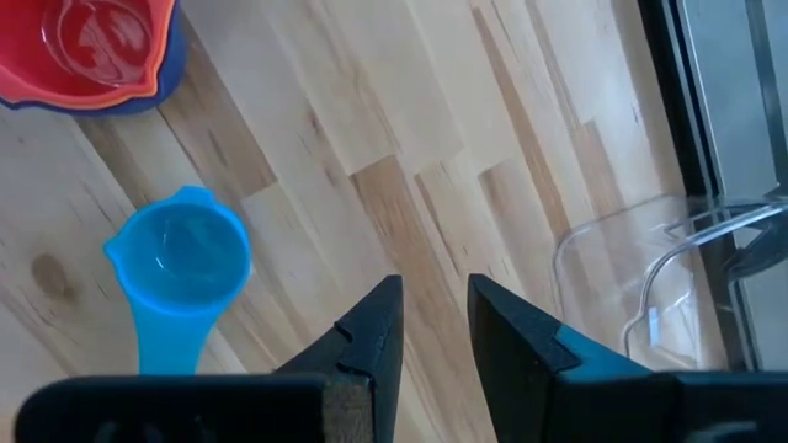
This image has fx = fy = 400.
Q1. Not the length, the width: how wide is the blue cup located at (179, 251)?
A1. roughly 7.1 centimetres

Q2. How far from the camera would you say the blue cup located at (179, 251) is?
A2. roughly 26.4 centimetres

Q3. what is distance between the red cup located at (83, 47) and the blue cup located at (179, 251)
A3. roughly 12.8 centimetres

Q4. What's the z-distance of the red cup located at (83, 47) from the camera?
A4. roughly 21.8 centimetres

